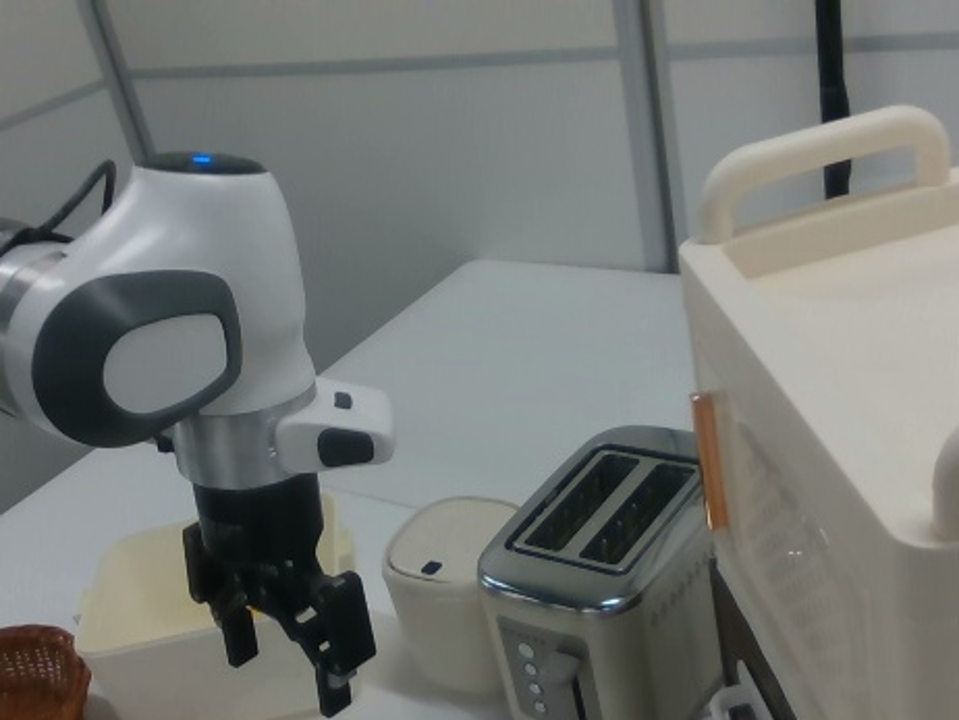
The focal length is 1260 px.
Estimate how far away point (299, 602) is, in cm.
76.4
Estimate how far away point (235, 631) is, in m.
0.843
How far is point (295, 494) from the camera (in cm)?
73.4
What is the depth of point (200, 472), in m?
0.714
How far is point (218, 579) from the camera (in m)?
0.850
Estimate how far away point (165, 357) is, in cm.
62.0
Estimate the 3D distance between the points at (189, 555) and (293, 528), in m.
0.115
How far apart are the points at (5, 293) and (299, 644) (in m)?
0.275
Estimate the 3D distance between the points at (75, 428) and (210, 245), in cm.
11.5
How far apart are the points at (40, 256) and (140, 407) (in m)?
0.094
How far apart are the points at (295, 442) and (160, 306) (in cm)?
12.6
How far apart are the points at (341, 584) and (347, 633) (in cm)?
3.1
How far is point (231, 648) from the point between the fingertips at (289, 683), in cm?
4.8
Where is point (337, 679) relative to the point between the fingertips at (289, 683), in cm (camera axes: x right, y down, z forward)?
3.5, -1.0, -5.3
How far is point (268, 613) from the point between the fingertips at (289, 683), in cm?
6.6
